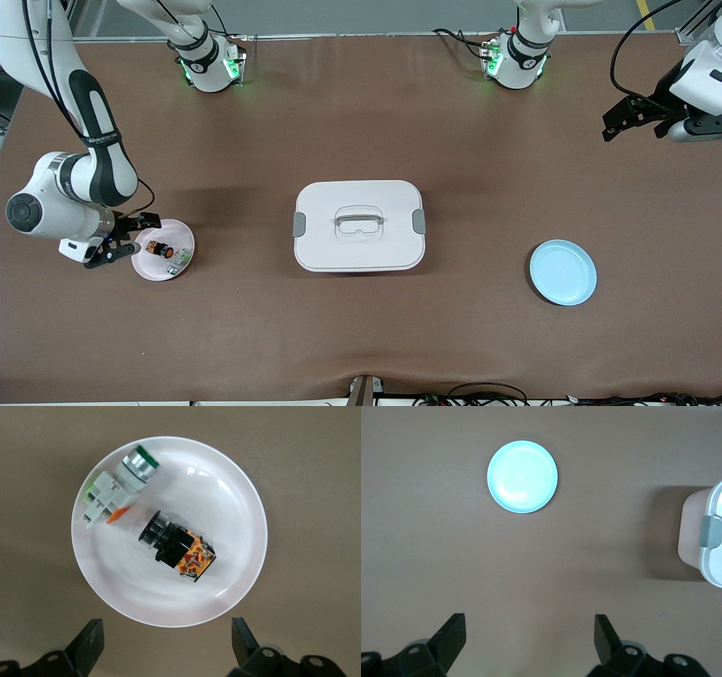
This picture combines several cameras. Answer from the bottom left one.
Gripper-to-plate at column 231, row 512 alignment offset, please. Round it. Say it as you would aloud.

Right by two inches; up by three inches.

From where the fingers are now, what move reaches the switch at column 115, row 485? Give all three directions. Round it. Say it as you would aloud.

Left by two inches; up by four inches; forward by one inch.

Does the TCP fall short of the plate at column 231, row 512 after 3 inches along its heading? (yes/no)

No.

